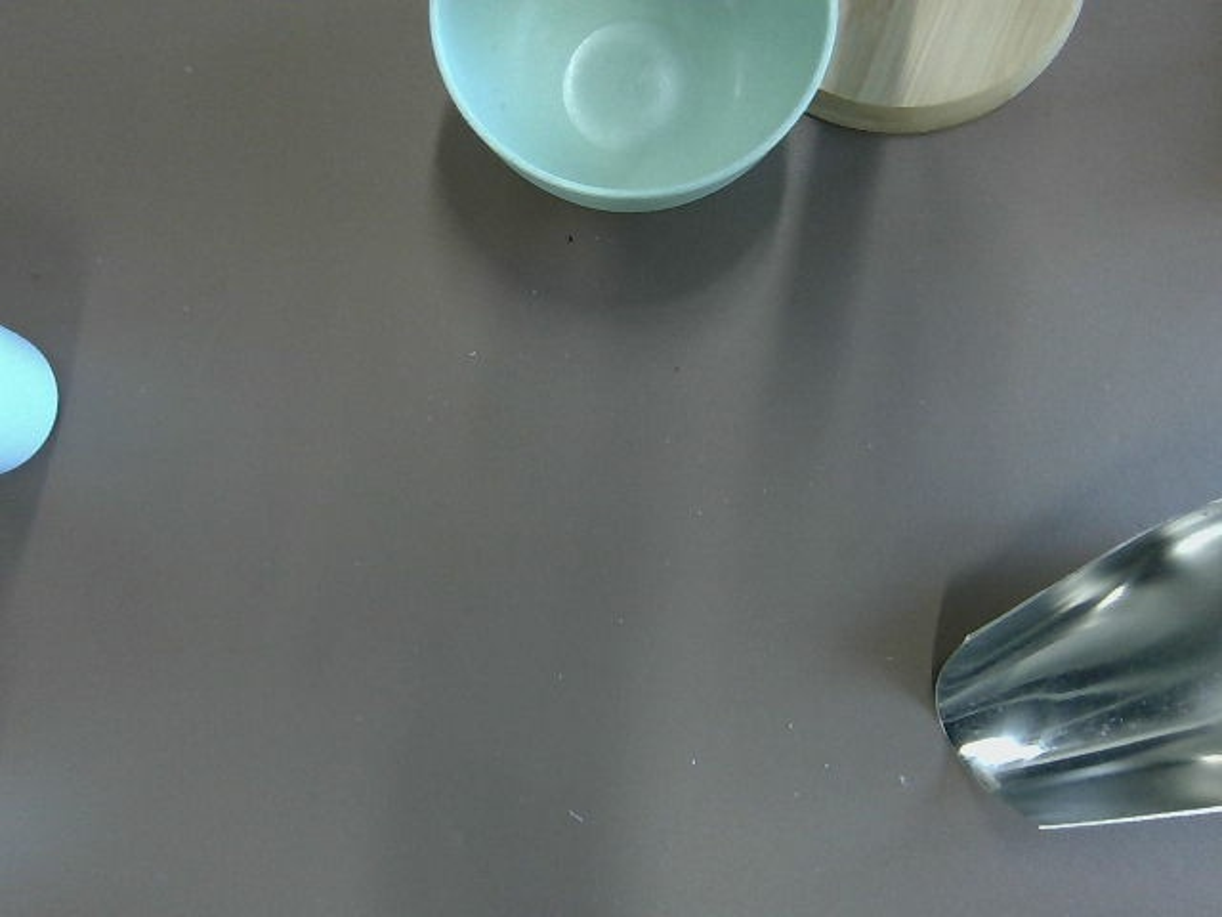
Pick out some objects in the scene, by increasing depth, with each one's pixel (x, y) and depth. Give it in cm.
metal scoop: [1096, 698]; 30.8 cm
light blue object: [27, 383]; 32.1 cm
round wooden board: [898, 65]; 33.7 cm
light blue object: [598, 104]; 34.1 cm

